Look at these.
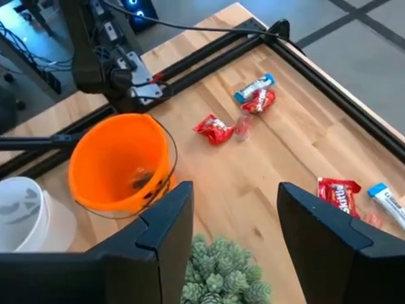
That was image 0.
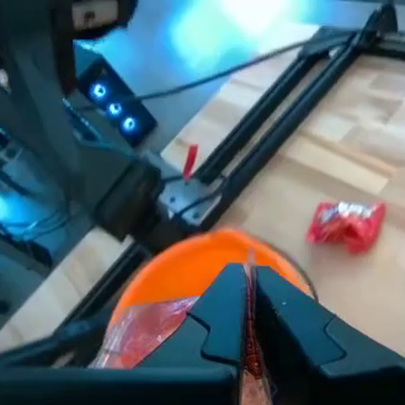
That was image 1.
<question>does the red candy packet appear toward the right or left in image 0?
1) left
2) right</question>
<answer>2</answer>
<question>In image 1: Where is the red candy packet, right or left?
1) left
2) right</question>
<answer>2</answer>
